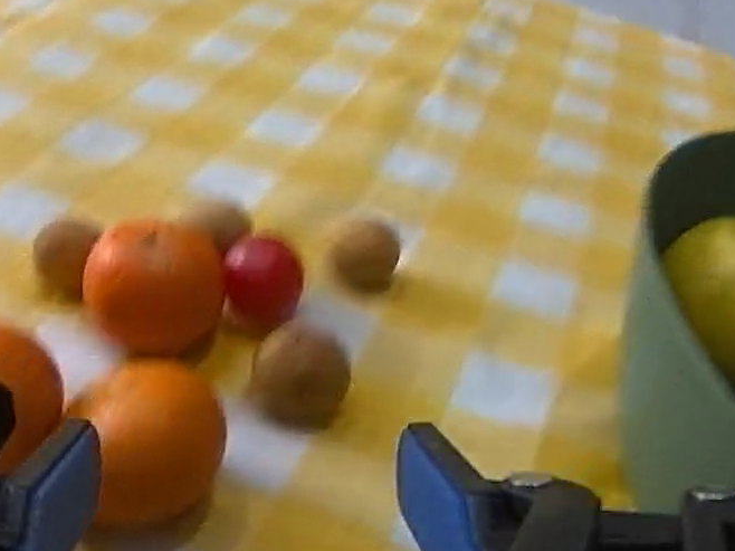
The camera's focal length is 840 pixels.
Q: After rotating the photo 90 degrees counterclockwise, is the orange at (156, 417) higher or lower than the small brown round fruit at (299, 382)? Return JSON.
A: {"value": "lower"}
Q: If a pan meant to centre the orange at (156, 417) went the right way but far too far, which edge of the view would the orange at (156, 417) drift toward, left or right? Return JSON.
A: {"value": "right"}
